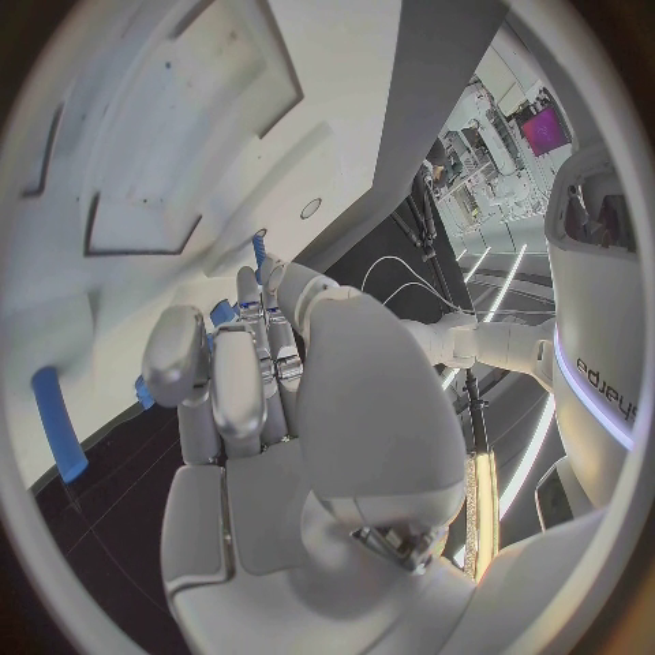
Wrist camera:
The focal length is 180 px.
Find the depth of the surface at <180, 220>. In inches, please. Maybe 1.9 in.
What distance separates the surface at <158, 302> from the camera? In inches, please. It's about 3.7 in away.
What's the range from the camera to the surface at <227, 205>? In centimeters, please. Roughly 8.1 cm.
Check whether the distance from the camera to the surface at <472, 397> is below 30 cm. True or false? False.
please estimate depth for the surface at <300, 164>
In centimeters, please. The depth is 9.4 cm.
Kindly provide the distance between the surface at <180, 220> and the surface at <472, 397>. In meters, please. Estimated: 0.812 m.
